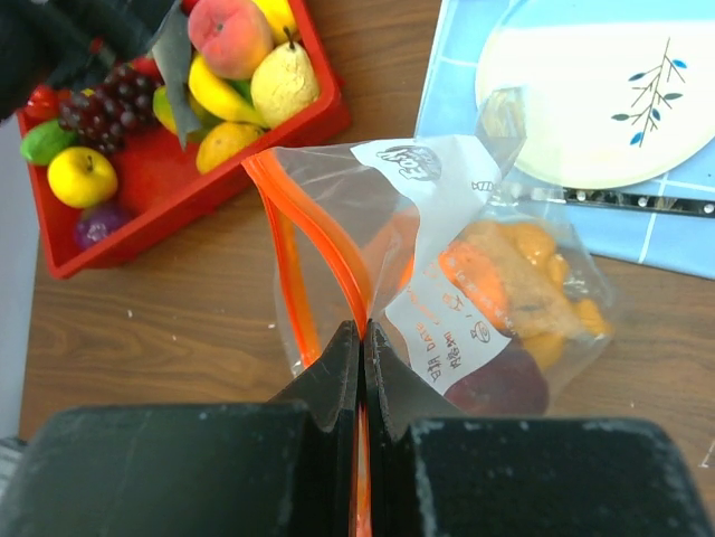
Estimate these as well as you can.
Which one is deeper in the image, the spot at pixel <15, 355> or the spot at pixel <317, 93>? Answer: spot at pixel <15, 355>
Estimate the distance that separates the spot at pixel <15, 177> and the spot at pixel <21, 123>. I need it in millimeters. Answer: 118
how far the spot at pixel <239, 254> from the spot at pixel <613, 130>
I need it in millimeters. Answer: 409
checking depth order, the spot at pixel <239, 254> or the spot at pixel <340, 226> nearer the camera? Answer: spot at pixel <340, 226>
If I'm looking through this camera, how far away is the spot at pixel <613, 130>? I need it in millimeters. Answer: 370
Estimate the camera's range to the spot at pixel <21, 123>. I need it in millimeters. Answer: 584
From this vantage point, how far off is the spot at pixel <15, 177>? I need it in millimeters. Answer: 660
What is the true 3D distance from the spot at pixel <15, 355> to the spot at pixel <317, 93>? I need it in millimeters. Answer: 645
